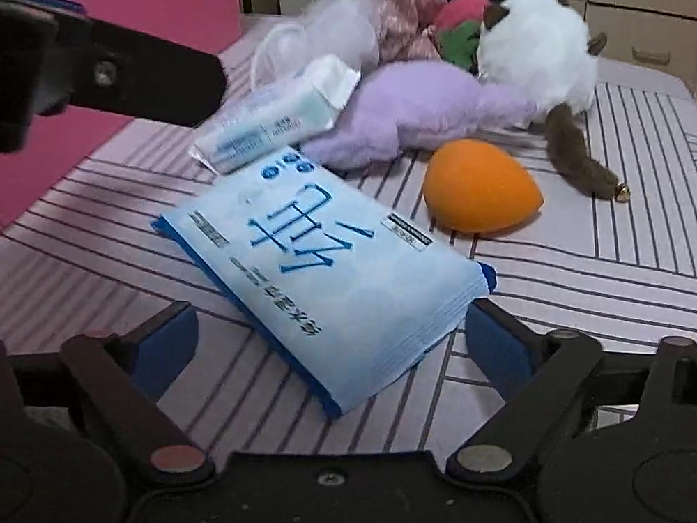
Determine whether the orange egg-shaped sponge is narrower than 9 centimetres. Reply YES or NO.
Answer:
YES
Determine the length of the smaller white tissue packet. Answer in centimetres. Tell me briefly.
Answer:
around 9.2 centimetres
Which one is less deep in the scene, the white fluffy plush cat or the orange egg-shaped sponge? Tell me briefly.
Answer:
The orange egg-shaped sponge sits closer.
Camera distance of the lilac plush (centimetres)? Tell me briefly.
Answer:
About 24.1 centimetres.
How far do you reckon the white fluffy plush cat located at (539, 51) is from the lilac plush located at (422, 109) (centimetres)? Tell me briefly.
Answer:
Close to 7.8 centimetres.
